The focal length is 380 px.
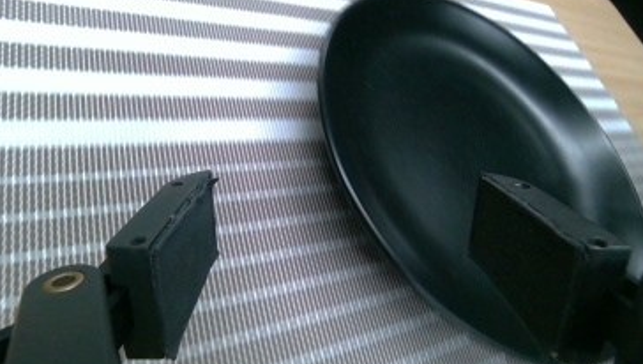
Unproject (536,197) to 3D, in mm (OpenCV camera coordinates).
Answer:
(47, 3, 85)

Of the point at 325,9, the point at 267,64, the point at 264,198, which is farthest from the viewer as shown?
the point at 325,9

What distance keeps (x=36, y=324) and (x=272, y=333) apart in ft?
0.307

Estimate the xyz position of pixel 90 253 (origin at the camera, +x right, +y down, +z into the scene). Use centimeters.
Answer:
(-7.5, 2.3, 12.3)

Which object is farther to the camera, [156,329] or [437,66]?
[437,66]

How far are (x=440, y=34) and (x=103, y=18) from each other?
18.9cm

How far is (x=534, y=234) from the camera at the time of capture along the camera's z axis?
0.258ft

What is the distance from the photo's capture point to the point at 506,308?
17.8 centimetres

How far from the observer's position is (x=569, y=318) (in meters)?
0.070

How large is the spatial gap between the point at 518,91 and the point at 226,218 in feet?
0.711

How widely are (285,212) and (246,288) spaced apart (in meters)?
0.035

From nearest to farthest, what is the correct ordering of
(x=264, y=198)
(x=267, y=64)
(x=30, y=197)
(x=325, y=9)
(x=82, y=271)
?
(x=82, y=271) → (x=30, y=197) → (x=264, y=198) → (x=267, y=64) → (x=325, y=9)

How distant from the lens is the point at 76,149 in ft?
0.439

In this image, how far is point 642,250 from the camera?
8.57 inches

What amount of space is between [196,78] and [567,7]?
1.358ft

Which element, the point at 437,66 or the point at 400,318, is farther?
the point at 437,66

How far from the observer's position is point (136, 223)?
72mm

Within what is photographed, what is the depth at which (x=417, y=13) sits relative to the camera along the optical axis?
229 mm

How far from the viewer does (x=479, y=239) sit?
9.9 cm

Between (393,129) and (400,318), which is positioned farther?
(393,129)

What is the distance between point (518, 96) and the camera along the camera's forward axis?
0.851 ft

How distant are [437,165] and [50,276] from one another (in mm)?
184

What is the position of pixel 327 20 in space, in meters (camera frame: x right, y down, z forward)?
(0.004, -0.096, 0.226)
